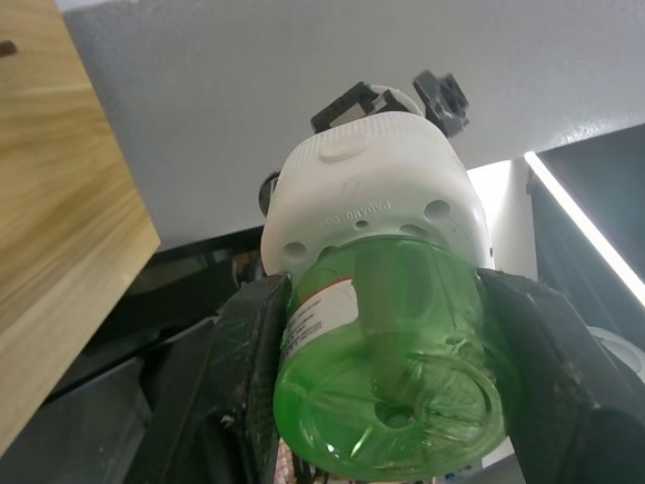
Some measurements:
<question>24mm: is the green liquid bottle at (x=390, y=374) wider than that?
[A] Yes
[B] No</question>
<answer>[A]</answer>
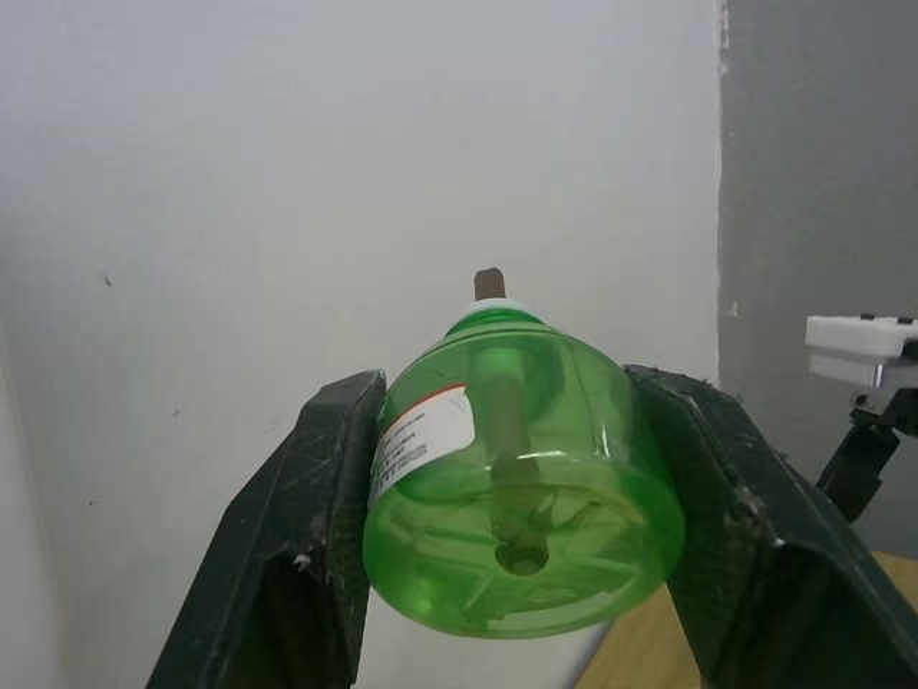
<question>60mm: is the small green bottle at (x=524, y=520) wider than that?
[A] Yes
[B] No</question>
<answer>[B]</answer>
